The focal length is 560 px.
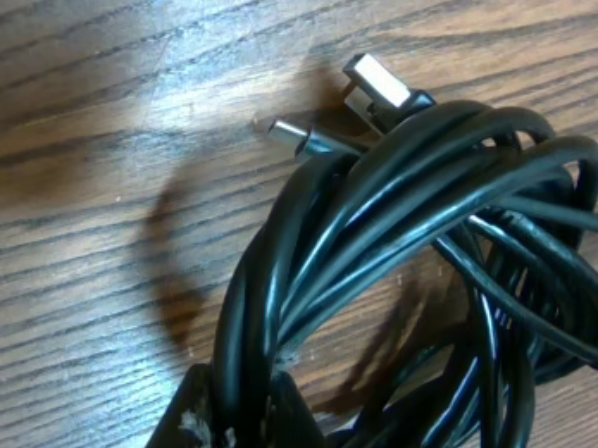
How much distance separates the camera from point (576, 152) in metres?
0.120

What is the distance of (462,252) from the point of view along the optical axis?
0.133 meters

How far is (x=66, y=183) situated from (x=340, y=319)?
79 millimetres

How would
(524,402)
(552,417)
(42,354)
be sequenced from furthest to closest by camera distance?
(552,417)
(524,402)
(42,354)

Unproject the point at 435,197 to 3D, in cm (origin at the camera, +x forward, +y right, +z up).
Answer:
(10.2, 2.4, 0.5)

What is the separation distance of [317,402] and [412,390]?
0.029 m

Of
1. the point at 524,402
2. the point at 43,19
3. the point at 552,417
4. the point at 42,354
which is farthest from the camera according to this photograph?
the point at 552,417

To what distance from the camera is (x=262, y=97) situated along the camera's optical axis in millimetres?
124

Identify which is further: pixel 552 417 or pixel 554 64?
pixel 552 417

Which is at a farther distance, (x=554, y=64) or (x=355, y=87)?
(x=554, y=64)

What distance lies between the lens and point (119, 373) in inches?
5.23

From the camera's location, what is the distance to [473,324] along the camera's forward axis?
0.152m

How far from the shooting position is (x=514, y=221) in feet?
0.422

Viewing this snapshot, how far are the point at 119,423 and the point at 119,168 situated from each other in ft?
0.213

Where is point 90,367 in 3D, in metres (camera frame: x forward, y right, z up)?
(0.129, -0.049, -0.034)

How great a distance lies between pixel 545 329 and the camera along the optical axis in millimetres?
144

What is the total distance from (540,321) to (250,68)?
3.68 inches

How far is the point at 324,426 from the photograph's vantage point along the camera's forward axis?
163 mm

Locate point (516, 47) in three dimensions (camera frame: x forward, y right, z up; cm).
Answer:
(14.5, 5.5, 4.5)

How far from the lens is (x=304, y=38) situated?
12.3cm

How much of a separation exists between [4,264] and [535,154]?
0.360ft

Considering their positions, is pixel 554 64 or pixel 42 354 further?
pixel 554 64

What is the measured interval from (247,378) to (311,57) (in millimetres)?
72
